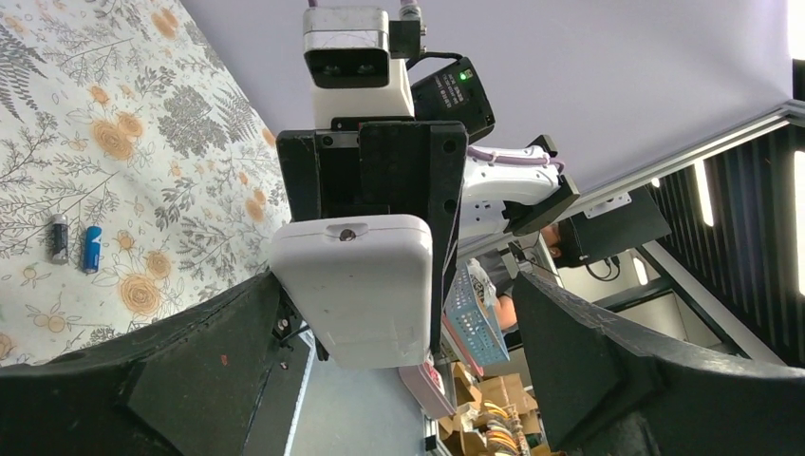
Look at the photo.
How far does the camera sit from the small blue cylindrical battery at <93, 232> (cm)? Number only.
35.0
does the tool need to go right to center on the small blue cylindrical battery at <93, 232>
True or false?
False
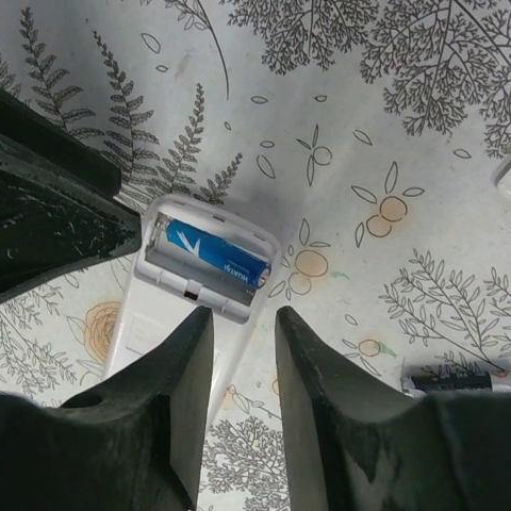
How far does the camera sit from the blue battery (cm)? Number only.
16.6
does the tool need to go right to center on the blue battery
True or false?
False
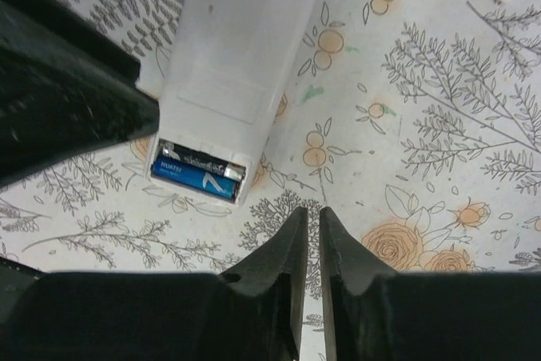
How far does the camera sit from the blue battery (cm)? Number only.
17.8
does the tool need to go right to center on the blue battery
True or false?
False
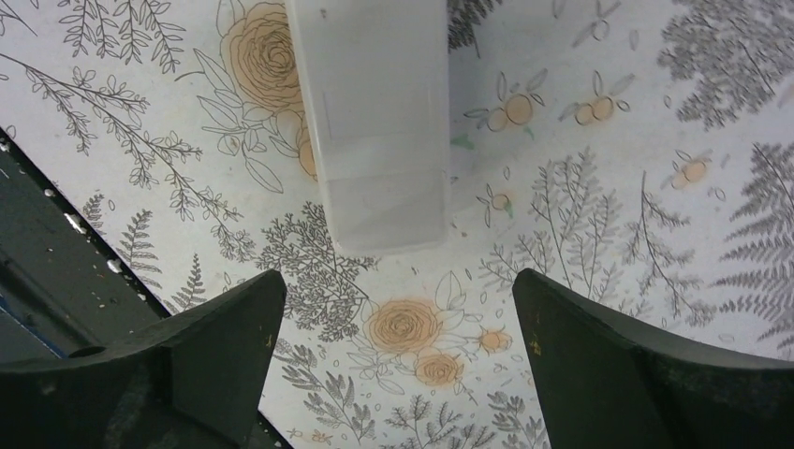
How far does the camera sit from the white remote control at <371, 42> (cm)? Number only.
13.7
